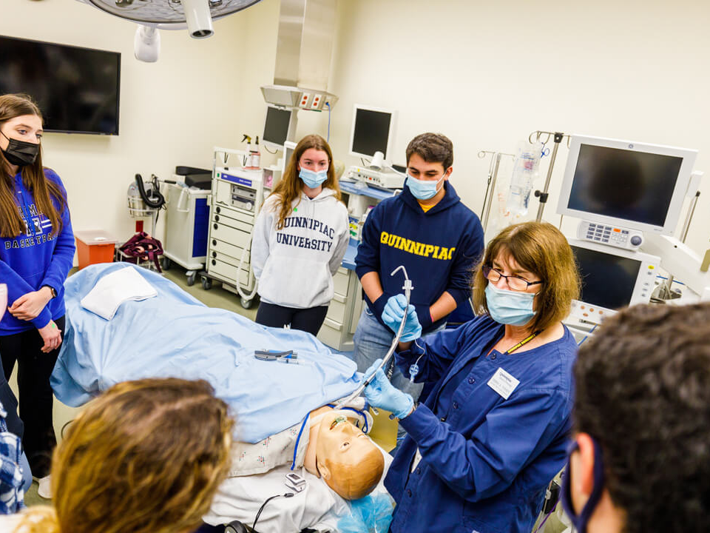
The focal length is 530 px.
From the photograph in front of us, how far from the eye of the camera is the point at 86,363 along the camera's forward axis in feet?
7.48

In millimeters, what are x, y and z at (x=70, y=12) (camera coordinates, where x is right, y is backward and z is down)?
(-2337, -4177, -2085)

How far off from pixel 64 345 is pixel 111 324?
226 mm

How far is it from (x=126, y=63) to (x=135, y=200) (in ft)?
4.01

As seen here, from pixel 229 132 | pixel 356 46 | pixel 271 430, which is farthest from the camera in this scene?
pixel 229 132

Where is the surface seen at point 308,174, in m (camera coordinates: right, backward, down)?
(-0.22, -2.46, -0.43)

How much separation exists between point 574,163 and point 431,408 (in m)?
1.29

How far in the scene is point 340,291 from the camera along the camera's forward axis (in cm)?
377

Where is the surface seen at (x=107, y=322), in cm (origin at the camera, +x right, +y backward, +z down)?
(-119, -245, 27)

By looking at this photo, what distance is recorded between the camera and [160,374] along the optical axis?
2188 millimetres

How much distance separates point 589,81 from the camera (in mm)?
3251

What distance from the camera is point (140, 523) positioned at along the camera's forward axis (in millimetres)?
632

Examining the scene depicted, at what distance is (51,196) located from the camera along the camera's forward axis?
1889 millimetres

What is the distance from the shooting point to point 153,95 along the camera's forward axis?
4805mm

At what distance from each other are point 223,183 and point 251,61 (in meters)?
1.61

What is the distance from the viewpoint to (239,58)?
5.30 metres

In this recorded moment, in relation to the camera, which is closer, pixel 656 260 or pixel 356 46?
pixel 656 260

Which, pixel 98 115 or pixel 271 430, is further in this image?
pixel 98 115

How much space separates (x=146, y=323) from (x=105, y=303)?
0.91ft

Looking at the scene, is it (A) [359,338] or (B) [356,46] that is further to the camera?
(B) [356,46]

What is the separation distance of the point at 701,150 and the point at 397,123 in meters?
1.97

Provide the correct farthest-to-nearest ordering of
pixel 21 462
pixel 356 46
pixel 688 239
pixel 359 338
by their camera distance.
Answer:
pixel 356 46 → pixel 688 239 → pixel 359 338 → pixel 21 462

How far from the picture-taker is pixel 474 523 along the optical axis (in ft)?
4.25
